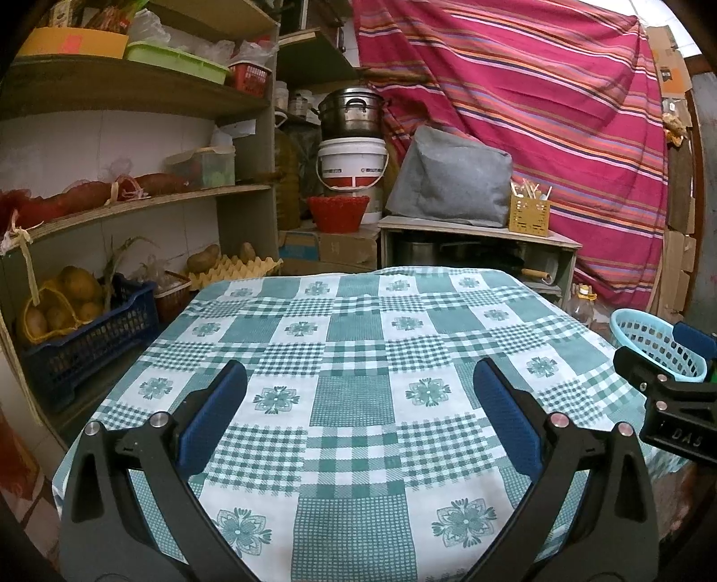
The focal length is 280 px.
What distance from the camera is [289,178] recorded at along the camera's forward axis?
1006 millimetres

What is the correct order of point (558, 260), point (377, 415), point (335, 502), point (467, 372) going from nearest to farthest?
point (335, 502) < point (377, 415) < point (467, 372) < point (558, 260)

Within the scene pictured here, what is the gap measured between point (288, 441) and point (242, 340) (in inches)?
7.65

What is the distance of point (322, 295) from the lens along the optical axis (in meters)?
0.515

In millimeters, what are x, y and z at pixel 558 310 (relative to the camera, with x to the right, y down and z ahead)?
(371, 47, 414)

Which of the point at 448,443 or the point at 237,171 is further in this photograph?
the point at 237,171

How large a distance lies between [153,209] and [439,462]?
0.896 metres

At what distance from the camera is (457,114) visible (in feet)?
3.449

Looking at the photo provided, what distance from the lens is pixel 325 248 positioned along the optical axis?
2.934ft

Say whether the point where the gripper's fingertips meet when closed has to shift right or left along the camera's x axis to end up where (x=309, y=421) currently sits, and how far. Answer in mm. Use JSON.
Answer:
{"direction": "left", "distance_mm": 45}

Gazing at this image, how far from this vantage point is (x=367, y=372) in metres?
0.305

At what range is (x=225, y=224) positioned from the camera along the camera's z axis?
93.8 centimetres

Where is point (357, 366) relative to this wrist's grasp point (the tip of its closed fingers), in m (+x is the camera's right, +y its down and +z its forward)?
(0.000, 0.061, 0.187)

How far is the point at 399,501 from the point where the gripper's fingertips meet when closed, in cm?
12.7

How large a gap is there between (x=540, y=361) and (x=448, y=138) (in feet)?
2.961

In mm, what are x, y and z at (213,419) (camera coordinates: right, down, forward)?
(-49, 45, 76)

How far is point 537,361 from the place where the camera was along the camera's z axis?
295 millimetres

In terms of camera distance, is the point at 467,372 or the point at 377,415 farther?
the point at 467,372

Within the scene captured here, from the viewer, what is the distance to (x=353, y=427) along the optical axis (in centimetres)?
22.7

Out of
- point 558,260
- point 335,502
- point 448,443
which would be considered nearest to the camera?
point 335,502

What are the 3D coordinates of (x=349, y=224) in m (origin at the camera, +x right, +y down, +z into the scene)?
(-0.030, -0.211, 0.947)

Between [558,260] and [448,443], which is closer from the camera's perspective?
[448,443]

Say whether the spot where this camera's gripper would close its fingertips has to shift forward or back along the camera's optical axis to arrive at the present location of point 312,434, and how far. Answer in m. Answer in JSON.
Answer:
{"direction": "forward", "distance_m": 0.088}

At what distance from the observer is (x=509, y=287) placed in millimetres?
531

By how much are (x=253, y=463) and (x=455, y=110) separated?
1.397 metres

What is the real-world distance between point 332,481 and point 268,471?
2.06 inches

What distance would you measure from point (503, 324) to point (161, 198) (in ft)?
2.201
